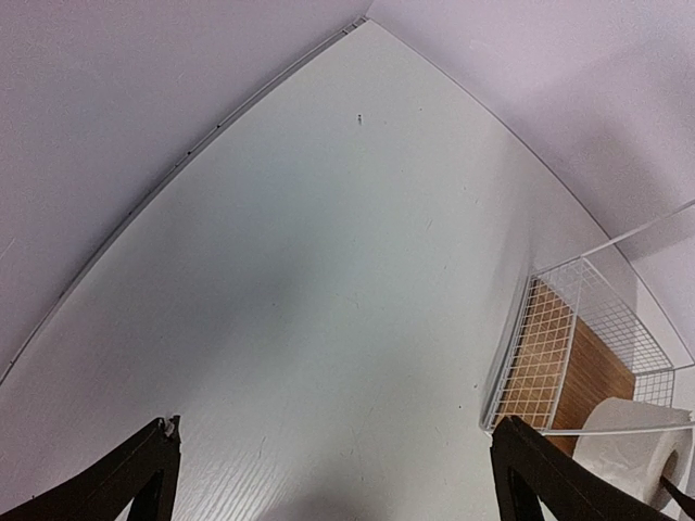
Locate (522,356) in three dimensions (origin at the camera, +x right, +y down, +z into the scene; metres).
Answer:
(0.197, 0.108, 0.348)

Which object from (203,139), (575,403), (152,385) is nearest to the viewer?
(152,385)

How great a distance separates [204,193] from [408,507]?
12.85 inches

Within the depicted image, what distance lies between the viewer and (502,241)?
40.7 cm

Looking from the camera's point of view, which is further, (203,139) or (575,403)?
(575,403)

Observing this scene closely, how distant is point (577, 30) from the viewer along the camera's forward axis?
1.145 feet

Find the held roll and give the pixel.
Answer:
(635, 445)

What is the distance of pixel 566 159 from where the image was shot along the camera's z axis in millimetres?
499

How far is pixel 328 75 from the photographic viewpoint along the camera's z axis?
395mm

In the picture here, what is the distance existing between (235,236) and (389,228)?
146 mm

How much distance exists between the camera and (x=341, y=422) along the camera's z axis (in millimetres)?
277

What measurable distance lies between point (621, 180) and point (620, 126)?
10.0cm

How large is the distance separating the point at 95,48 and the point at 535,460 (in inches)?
9.26

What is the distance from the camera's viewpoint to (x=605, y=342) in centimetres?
43.5

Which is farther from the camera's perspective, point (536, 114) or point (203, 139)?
point (536, 114)

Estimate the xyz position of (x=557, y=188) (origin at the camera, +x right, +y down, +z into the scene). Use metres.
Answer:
(0.342, -0.102, 0.498)

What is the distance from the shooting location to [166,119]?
9.73 inches

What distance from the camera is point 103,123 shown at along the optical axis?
18.3cm
